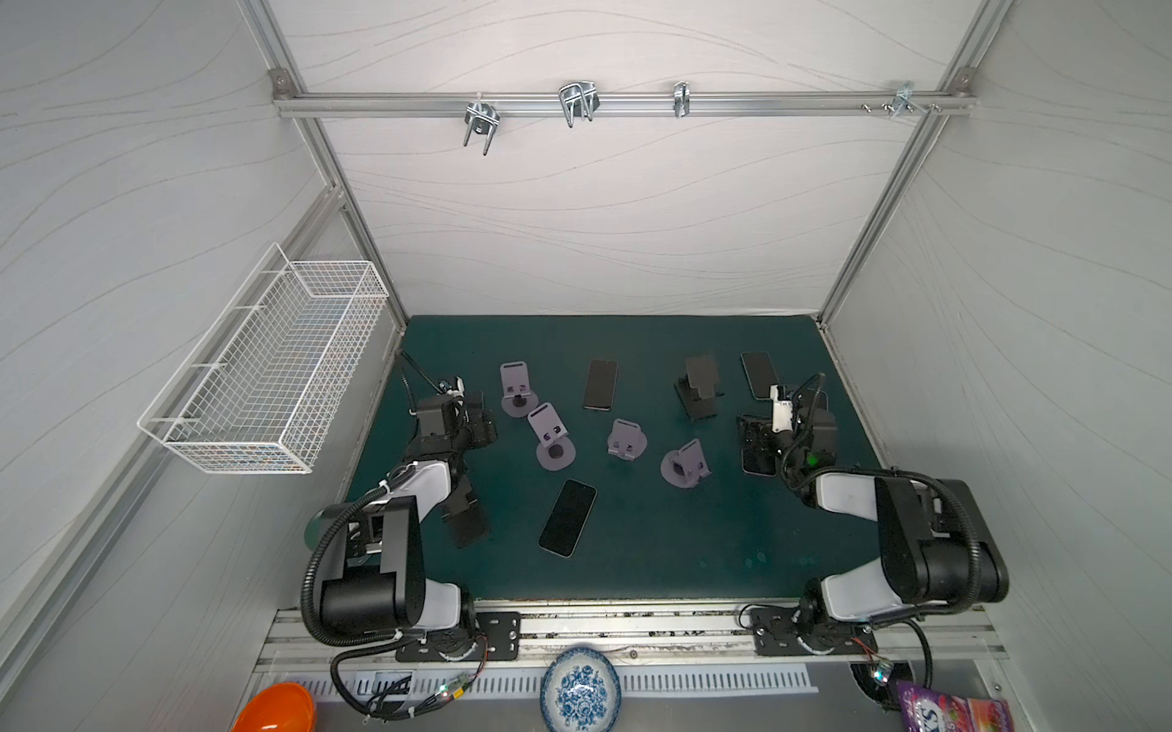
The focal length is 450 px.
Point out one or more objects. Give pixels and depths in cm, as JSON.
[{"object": "teal phone", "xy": [561, 535], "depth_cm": 88.0}, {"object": "teal phone on black stand", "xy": [478, 422], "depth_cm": 84.6}, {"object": "white wire basket", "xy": [260, 392], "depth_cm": 69.2}, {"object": "black stand", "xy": [698, 394], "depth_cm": 99.2}]
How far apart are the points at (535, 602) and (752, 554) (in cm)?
41.3
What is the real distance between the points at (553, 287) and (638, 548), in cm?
67.2
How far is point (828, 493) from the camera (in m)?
0.667
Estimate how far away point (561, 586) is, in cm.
81.4
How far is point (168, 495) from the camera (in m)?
0.623
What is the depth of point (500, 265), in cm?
114.2
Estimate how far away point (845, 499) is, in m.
0.627
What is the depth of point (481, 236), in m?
1.070
